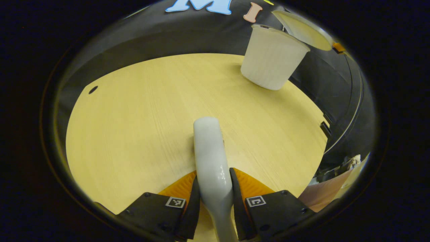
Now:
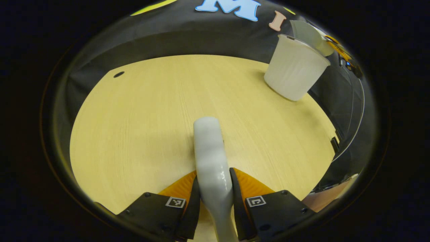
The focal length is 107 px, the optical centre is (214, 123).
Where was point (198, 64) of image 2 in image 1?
[170, 66]
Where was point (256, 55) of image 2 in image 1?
[230, 49]
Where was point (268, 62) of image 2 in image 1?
[243, 53]
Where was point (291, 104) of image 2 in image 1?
[272, 94]
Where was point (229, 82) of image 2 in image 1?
[203, 80]
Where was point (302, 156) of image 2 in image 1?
[292, 147]
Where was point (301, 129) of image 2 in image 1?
[286, 119]
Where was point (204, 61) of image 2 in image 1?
[177, 61]
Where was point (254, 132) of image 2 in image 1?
[236, 130]
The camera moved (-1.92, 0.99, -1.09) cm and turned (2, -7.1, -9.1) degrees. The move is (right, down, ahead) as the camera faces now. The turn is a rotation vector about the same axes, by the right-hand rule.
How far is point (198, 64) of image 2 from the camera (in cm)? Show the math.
Match in image 1: (170, 66)
Lens distortion: too large to triangulate
Estimated depth ≈ 35.0 cm
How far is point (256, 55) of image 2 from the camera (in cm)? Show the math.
Match in image 1: (230, 49)
Lens distortion: too large to triangulate
Estimated depth ≈ 49.8 cm
